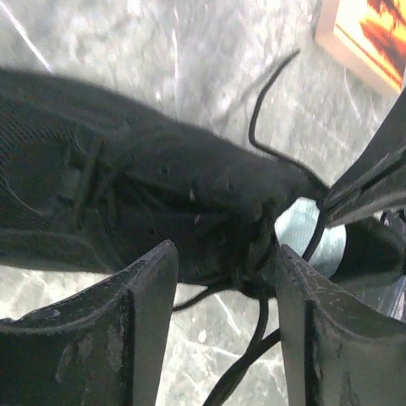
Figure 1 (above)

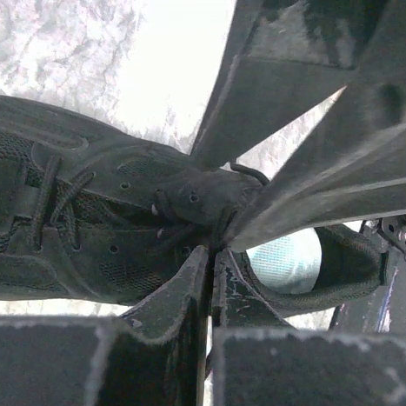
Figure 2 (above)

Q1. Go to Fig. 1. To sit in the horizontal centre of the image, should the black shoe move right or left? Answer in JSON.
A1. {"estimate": "right"}

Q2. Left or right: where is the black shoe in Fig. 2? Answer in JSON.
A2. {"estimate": "left"}

